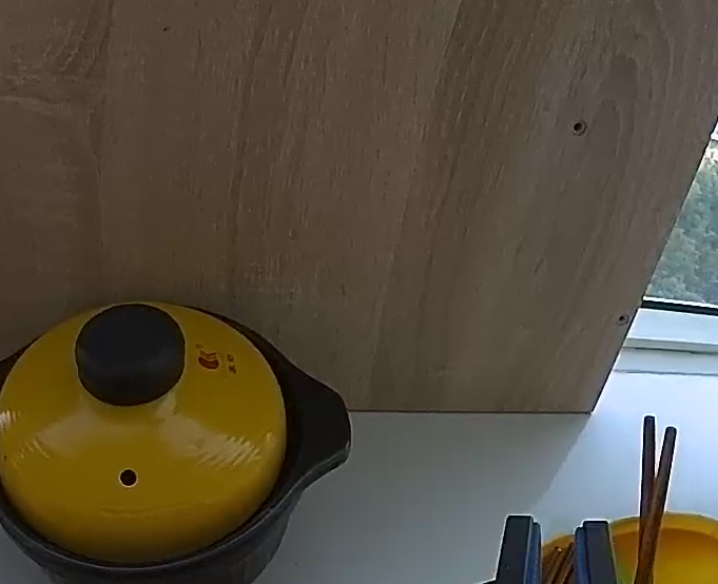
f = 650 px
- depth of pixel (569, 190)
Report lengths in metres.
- Around 0.357 metres
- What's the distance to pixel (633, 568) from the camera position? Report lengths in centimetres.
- Around 19.1 centimetres
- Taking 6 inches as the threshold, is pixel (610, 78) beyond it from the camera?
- Yes
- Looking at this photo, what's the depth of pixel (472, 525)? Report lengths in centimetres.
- Around 35.7 centimetres
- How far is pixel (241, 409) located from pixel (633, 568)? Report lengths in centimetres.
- Around 17.6 centimetres
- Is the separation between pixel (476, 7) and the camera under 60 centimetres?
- Yes
